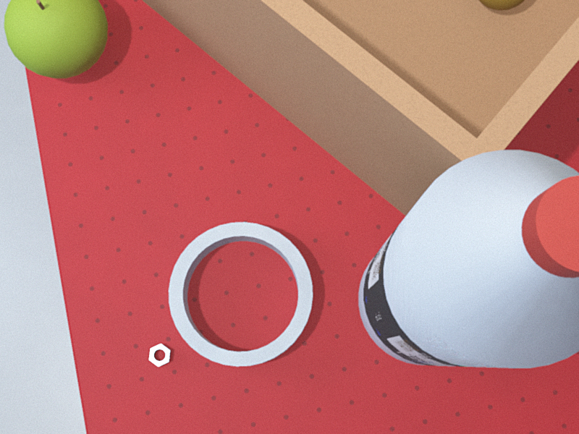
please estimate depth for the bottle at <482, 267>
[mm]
284 mm

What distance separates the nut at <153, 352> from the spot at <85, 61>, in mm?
201 mm

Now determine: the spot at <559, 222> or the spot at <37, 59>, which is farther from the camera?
The spot at <37, 59>

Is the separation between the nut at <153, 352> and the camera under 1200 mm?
Yes

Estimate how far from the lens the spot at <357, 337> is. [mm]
547 mm

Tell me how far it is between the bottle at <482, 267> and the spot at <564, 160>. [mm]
316 mm

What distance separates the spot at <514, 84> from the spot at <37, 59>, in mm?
329 mm

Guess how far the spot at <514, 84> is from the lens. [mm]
575 mm

